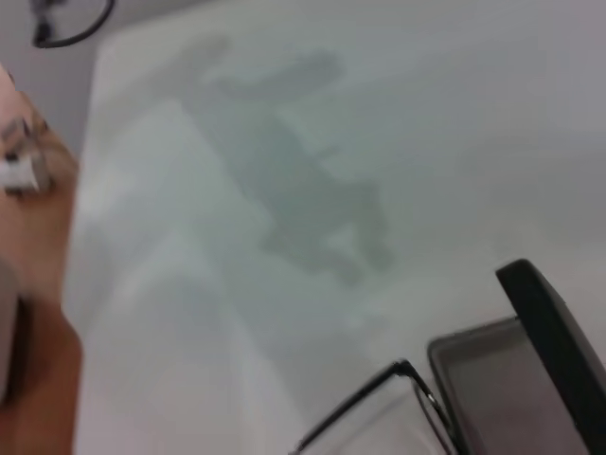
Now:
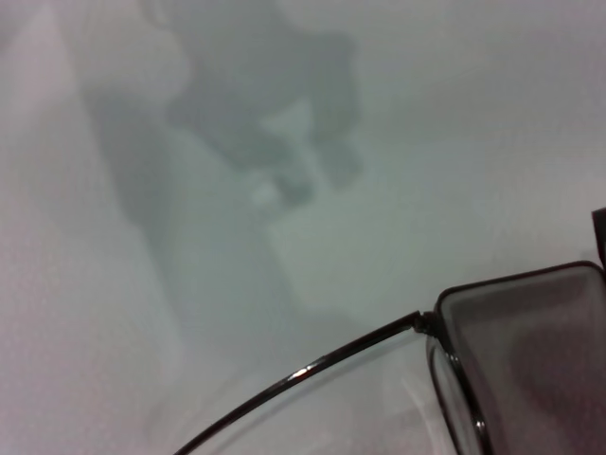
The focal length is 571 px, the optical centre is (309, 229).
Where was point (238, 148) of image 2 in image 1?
[272, 283]
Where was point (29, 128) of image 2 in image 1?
[134, 300]
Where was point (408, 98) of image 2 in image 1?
[379, 229]
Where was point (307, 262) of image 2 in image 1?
[331, 348]
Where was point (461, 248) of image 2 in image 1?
[432, 317]
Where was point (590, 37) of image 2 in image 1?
[490, 167]
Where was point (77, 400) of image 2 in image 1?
out of view
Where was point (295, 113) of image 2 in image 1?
[307, 253]
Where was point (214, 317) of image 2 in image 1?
[274, 397]
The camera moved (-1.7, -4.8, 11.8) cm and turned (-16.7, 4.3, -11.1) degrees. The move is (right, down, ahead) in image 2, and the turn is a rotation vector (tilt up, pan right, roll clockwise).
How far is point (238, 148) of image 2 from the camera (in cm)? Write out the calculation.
In image 1: (272, 283)
Lens distortion: small
Corrected for the turn = (272, 283) rotated by (16.7, -4.3, 11.1) degrees = (234, 103)
Disparity in y = 103 − 148 = -45 px
Pixels from centre = 103 − 229 = -126 px
Depth = (focal length × move down − pixels from centre × move ahead) ÷ disparity = (571 × (-4.8) − (-126) × 11.8) ÷ (-45) = (-2740.8 − (-1486.8)) ÷ (-45) = -1254 ÷ (-45) = 27.9 cm
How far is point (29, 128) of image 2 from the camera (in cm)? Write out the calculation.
In image 1: (134, 300)
Lens distortion: small
Corrected for the turn = (134, 300) rotated by (16.7, -4.3, 11.1) degrees = (88, 92)
Disparity in x = 88 − 29 = 59 px
Pixels from centre = 88 − 309 = -221 px
Depth = (focal length × move right − pixels from centre × move ahead) ÷ disparity = (571 × (-1.7) − (-221) × 11.8) ÷ 59 = (-970.7 − (-2607.8)) ÷ 59 = 1637.1 ÷ 59 = 27.7 cm
